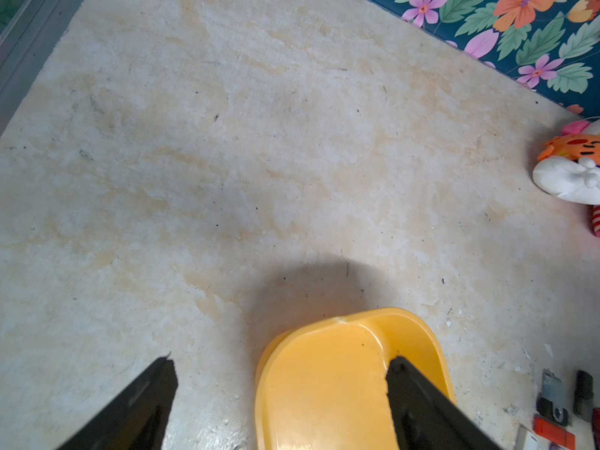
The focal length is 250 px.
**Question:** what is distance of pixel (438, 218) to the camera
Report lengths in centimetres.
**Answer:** 33.7cm.

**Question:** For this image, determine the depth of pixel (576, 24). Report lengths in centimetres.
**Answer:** 41.7cm.

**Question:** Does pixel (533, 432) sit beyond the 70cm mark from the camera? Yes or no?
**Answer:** No.

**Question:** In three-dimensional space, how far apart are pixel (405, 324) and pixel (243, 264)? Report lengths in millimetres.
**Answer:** 160mm.

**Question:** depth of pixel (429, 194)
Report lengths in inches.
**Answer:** 13.5in.

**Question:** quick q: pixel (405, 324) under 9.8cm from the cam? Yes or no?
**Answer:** No.

